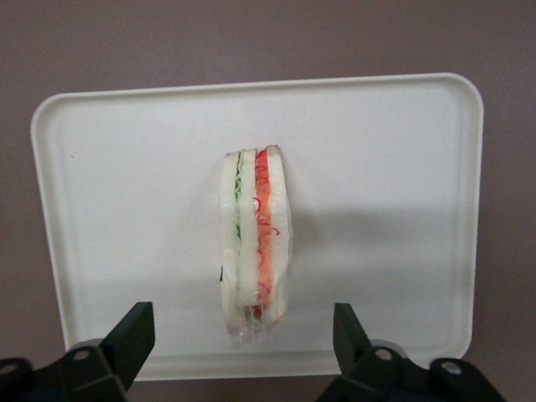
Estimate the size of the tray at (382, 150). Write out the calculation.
True size ≈ 38.3 cm
Edge pixels: (48, 240), (476, 219)
Size in pixels = √((476 − 48)² + (240 − 219)²) = 429 px
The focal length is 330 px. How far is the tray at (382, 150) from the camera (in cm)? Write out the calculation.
Distance from the camera = focal length × true size ÷ size in pixels = 330 × 38.3 ÷ 429 = 29.5 cm
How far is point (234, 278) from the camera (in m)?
0.203
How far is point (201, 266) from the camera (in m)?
0.295
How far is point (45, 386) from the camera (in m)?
0.099
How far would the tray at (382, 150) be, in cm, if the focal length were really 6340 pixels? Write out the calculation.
Distance from the camera = focal length × true size ÷ size in pixels = 6340 × 38.3 ÷ 429 = 566.0 cm
